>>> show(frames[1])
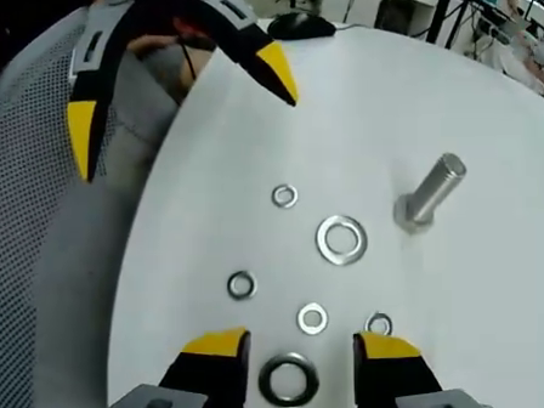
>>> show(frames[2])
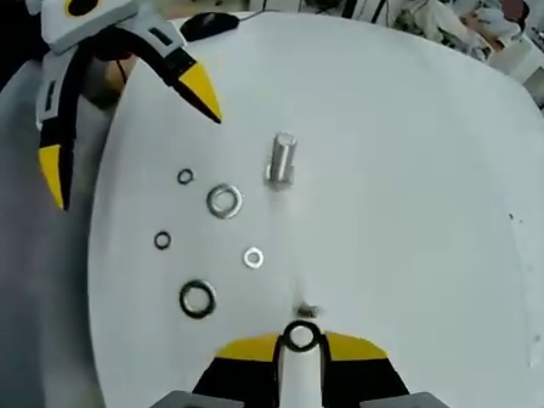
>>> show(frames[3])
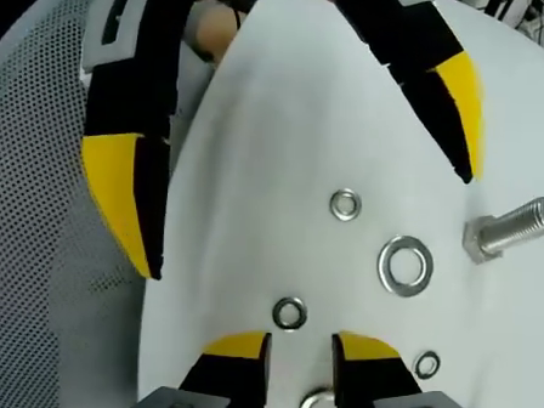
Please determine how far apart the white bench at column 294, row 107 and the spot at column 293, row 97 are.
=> 10 mm
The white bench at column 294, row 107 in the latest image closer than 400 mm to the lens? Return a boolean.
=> True
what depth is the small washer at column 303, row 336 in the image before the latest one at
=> 207 mm
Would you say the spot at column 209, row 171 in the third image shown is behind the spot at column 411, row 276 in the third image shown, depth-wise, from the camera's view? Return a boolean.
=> True
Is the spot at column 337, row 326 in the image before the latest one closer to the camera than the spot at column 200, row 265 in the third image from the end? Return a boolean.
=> False
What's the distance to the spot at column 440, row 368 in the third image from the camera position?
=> 108 mm
